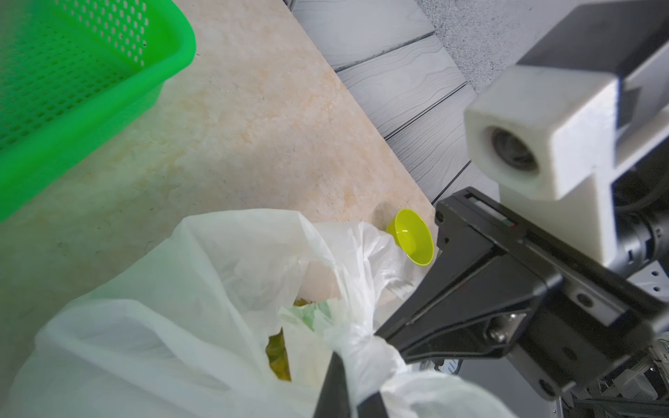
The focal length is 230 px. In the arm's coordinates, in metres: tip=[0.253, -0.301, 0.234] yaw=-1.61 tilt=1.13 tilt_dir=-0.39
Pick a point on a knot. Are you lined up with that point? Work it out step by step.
Knot: at (359, 348)
Spot straight below the gripper: (342, 354)
Gap right in the image ≈ -0.003 m
Gap up in the image ≈ 0.001 m
Image right, in the arm's axes = (cos(yaw), sin(yaw)) = (cos(-1.61), sin(-1.61)) = (-0.039, -0.999)
Image up, in the arm's axes = (-sin(yaw), cos(yaw)) = (0.999, -0.039)
Move = gap right · image right + gap up · image up = -0.003 · (-0.039, -0.999) + 0.001 · (0.999, -0.039) = (0.001, 0.003) m
Target = tip + move = (0.253, -0.301) + (0.001, 0.003) = (0.254, -0.298) m
Distance to move = √(0.001² + 0.003²) = 0.003 m
Lined up (within 0.02 m)? 0.003 < 0.02, so yes
